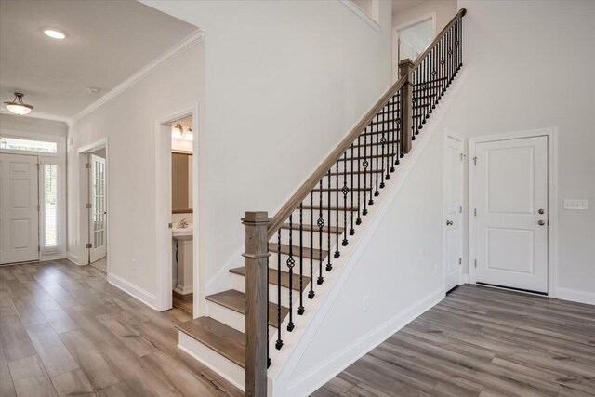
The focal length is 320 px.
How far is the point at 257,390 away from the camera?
1.83 metres

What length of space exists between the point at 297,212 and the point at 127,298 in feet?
7.59

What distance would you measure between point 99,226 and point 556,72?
305 inches

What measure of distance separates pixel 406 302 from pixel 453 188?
189 cm

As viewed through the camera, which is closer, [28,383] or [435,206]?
[28,383]

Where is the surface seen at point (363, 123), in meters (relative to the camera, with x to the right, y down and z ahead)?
(0.53, -0.61, 2.61)

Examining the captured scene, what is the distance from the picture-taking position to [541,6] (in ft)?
13.2

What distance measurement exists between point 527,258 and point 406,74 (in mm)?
2897

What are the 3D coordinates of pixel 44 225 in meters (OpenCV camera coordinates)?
(-4.83, 0.51, 6.16)

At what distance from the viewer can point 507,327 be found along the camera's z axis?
3061 mm

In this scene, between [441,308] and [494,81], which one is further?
[494,81]

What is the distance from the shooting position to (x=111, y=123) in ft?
14.8

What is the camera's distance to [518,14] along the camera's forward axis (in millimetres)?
4207

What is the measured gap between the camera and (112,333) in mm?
2961

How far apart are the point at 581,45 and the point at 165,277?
5.43 metres

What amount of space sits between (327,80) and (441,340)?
322cm

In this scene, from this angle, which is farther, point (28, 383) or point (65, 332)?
point (65, 332)

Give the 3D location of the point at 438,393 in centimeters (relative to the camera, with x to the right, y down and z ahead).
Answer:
(90, 124, 206)

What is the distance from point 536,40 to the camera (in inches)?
160

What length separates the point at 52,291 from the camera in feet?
13.9

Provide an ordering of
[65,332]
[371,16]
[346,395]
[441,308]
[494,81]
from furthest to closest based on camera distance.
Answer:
1. [371,16]
2. [494,81]
3. [441,308]
4. [65,332]
5. [346,395]

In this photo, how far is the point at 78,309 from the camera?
359cm

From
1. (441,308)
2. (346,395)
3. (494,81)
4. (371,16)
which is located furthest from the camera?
(371,16)
